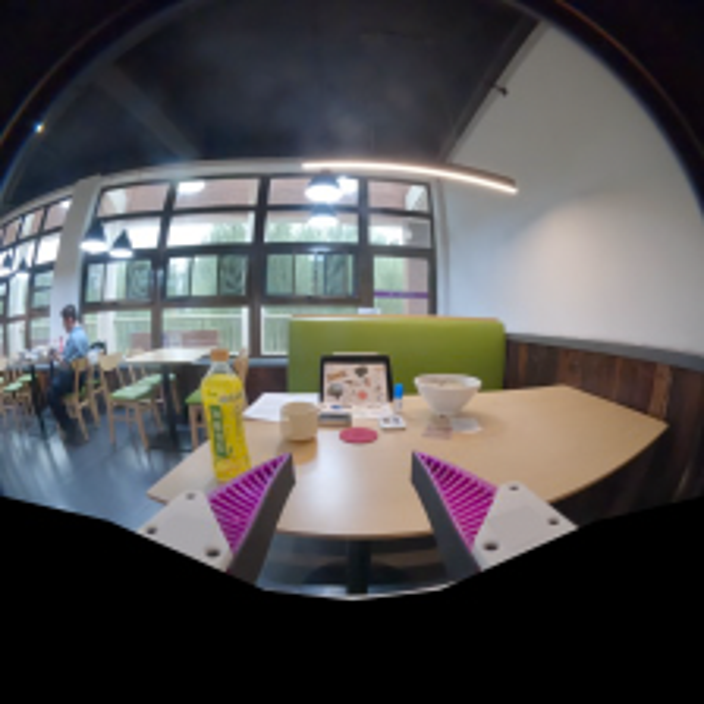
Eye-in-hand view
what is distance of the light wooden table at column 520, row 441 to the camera I'd say 52.5 cm.
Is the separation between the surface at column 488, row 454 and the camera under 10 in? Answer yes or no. no
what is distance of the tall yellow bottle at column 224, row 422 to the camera Looks like 37.5 cm.
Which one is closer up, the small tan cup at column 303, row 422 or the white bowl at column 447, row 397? The small tan cup sits closer.
